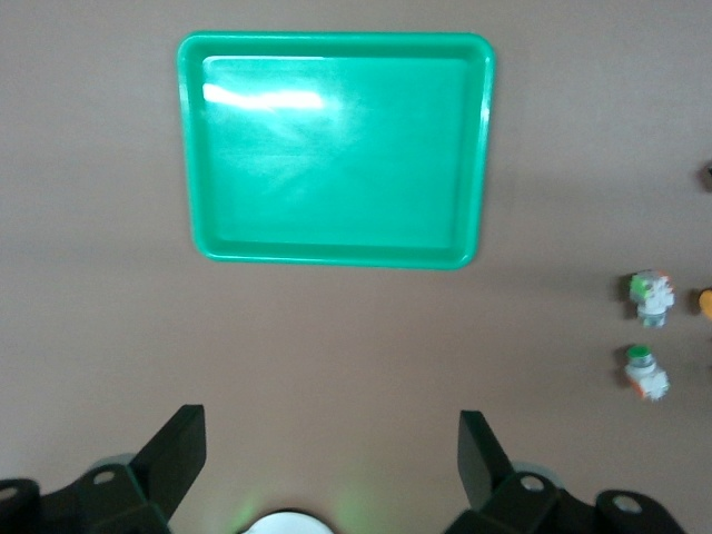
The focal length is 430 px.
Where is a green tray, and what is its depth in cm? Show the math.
Location: (337, 145)
Endpoints: (185, 149), (485, 151)
Size in the image = √((485 - 185)² + (151 - 149)²) = 300 px
Actual size ≈ 33.8 cm
Depth = focal length × actual size / size in the image = 430 × 33.8 / 300 = 48.4 cm
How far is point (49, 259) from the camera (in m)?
0.56
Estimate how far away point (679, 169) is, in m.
0.49
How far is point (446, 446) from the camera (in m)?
0.62
